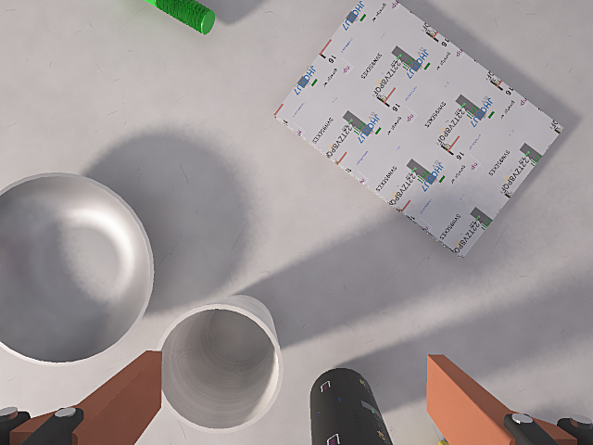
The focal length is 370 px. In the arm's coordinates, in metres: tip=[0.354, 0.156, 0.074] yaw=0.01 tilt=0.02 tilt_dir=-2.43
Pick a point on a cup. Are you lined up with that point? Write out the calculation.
Cup: at (221, 365)
Where the gripper would land: (298, 293)
Offset right in the picture ≈ -0.062 m
Offset up in the picture ≈ -0.056 m
Picture right, in the arm's axes = (cos(yaw), sin(yaw)) = (cos(0.01), sin(0.01)) = (1.000, 0.010)
Picture up, in the arm's axes = (-sin(yaw), cos(yaw)) = (-0.010, 1.000)
Move = offset right × picture right + offset up × picture up = -0.062 × (1.000, 0.010) + (-0.056) × (-0.010, 1.000) = (-0.061, -0.057) m
Goal = tip + move = (0.354, 0.156) + (-0.061, -0.057) = (0.293, 0.099) m
Length of the move = √((-0.061)² + (-0.057)²) = 0.083 m
Lined up (within 0.02 m)? 0.083 ≥ 0.02, so no
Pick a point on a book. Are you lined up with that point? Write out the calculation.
Book: at (418, 121)
Where the gripper would land: (298, 293)
Offset right in the picture ≈ 0.097 m
Offset up in the picture ≈ 0.145 m
Picture right, in the arm's axes = (cos(yaw), sin(yaw)) = (cos(0.01), sin(0.01)) = (1.000, 0.010)
Picture up, in the arm's axes = (-sin(yaw), cos(yaw)) = (-0.010, 1.000)
Move = offset right × picture right + offset up × picture up = 0.097 × (1.000, 0.010) + 0.145 × (-0.010, 1.000) = (0.096, 0.146) m
Goal = tip + move = (0.354, 0.156) + (0.096, 0.146) = (0.450, 0.302) m
Length of the move = √(0.096² + 0.146²) = 0.175 m
Lined up (within 0.02 m)? 0.175 ≥ 0.02, so no
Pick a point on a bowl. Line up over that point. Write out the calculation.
Bowl: at (69, 269)
Where the gripper would land: (298, 293)
Offset right in the picture ≈ -0.195 m
Offset up in the picture ≈ 0.019 m
Picture right, in the arm's axes = (cos(yaw), sin(yaw)) = (cos(0.01), sin(0.01)) = (1.000, 0.010)
Picture up, in the arm's axes = (-sin(yaw), cos(yaw)) = (-0.010, 1.000)
Move = offset right × picture right + offset up × picture up = -0.195 × (1.000, 0.010) + 0.019 × (-0.010, 1.000) = (-0.195, 0.017) m
Goal = tip + move = (0.354, 0.156) + (-0.195, 0.017) = (0.159, 0.173) m
Length of the move = √((-0.195)² + 0.017²) = 0.196 m
Lined up before the move (within 0.02 m)? 0.196 ≥ 0.02, so no
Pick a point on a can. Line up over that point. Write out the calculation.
Can: at (345, 411)
Where the gripper would land: (298, 293)
Offset right in the picture ≈ 0.032 m
Offset up in the picture ≈ -0.062 m
Picture right, in the arm's axes = (cos(yaw), sin(yaw)) = (cos(0.01), sin(0.01)) = (1.000, 0.010)
Picture up, in the arm's axes = (-sin(yaw), cos(yaw)) = (-0.010, 1.000)
Move = offset right × picture right + offset up × picture up = 0.032 × (1.000, 0.010) + (-0.062) × (-0.010, 1.000) = (0.033, -0.062) m
Goal = tip + move = (0.354, 0.156) + (0.033, -0.062) = (0.387, 0.094) m
Length of the move = √(0.033² + (-0.062)²) = 0.070 m
Lined up before the move (within 0.02 m)? 0.070 ≥ 0.02, so no
